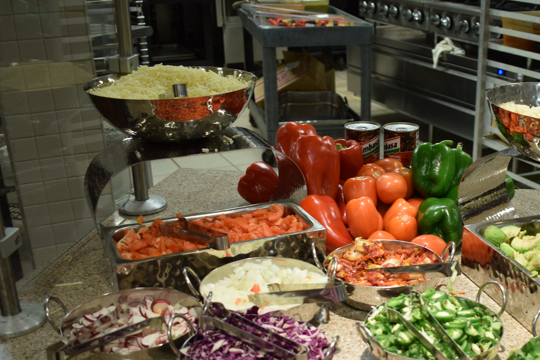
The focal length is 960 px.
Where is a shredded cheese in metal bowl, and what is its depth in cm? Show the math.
Pixel: (165, 79)
Edge pixels: (89, 91), (245, 82)
Size in pixels = sqrt((245 - 89)^2 + (91 - 82)^2) = 156 px
Actual size ≈ 31.3 cm
Depth = focal length * actual size / size in pixels = 960 * 31.3 / 156 = 192.6 cm
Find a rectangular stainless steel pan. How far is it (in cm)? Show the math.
Pixel: (208, 257)
Edge pixels: (108, 268), (324, 230)
Size in pixels = sqrt((324 - 108)^2 + (268 - 230)^2) = 219 px
Actual size ≈ 41.0 cm
Depth = focal length * actual size / size in pixels = 960 * 41.0 / 219 = 179.7 cm
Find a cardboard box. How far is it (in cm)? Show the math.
Pixel: (299, 75)
Edge pixels: (255, 86), (333, 66)
Size in pixels = sqrt((333 - 255)^2 + (86 - 66)^2) = 81 px
Actual size ≈ 33.5 cm
Depth = focal length * actual size / size in pixels = 960 * 33.5 / 81 = 397.0 cm
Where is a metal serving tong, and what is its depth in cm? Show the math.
Pixel: (260, 340)
Edge pixels: (199, 315), (307, 358)
Size in pixels = sqrt((307 - 199)^2 + (358 - 315)^2) = 116 px
Actual size ≈ 18.3 cm
Depth = focal length * actual size / size in pixels = 960 * 18.3 / 116 = 151.4 cm
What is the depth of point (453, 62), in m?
3.83
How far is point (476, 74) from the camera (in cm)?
368.7
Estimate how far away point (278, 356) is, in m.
1.51
